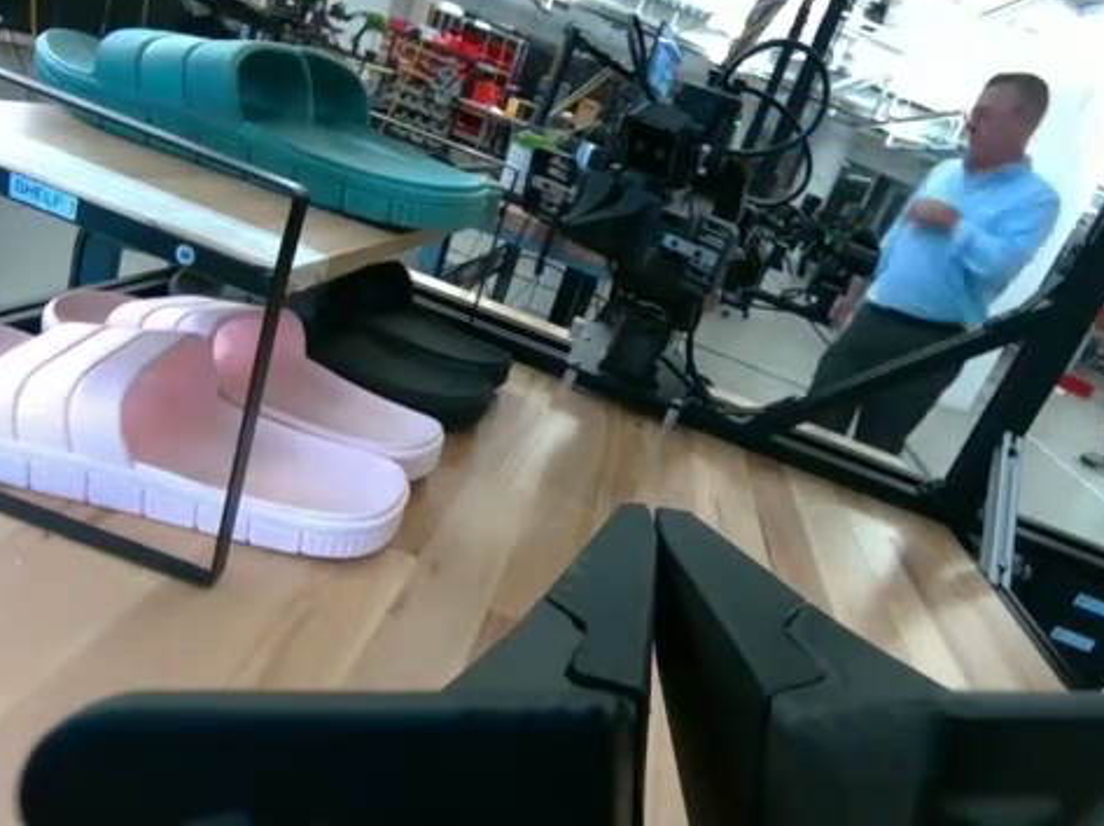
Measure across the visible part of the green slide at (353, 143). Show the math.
Real size ~ 21.5 cm
Opposite edges: (109, 33), (492, 206)
Apparent size = sqrt((492 - 109)**2 + (206 - 33)**2) = 420 px
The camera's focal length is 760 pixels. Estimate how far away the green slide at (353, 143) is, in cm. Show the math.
Depth = focal length * real size / apparent size = 760 * 21.5 / 420 = 38.9 cm
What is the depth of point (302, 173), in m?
0.393
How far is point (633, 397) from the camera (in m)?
0.746
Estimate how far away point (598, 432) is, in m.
0.661
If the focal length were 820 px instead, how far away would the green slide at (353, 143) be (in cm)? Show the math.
Depth = focal length * real size / apparent size = 820 * 21.5 / 420 = 42.0 cm
